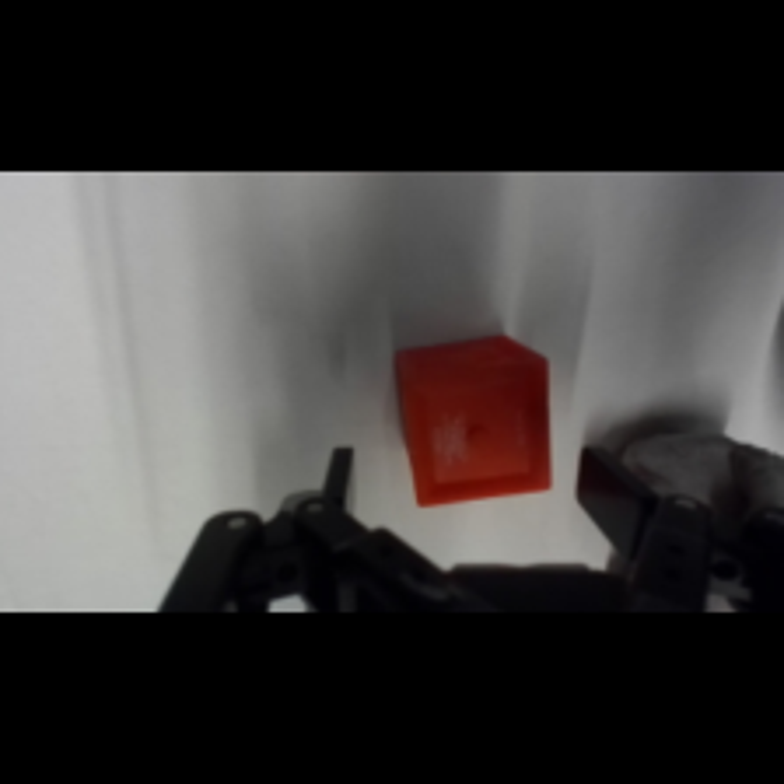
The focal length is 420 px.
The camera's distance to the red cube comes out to 6.3 inches.
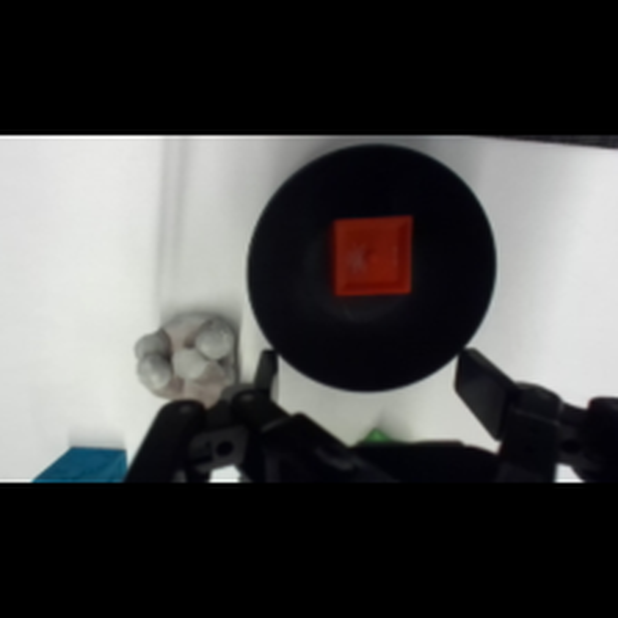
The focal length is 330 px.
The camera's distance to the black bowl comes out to 11.0 inches.
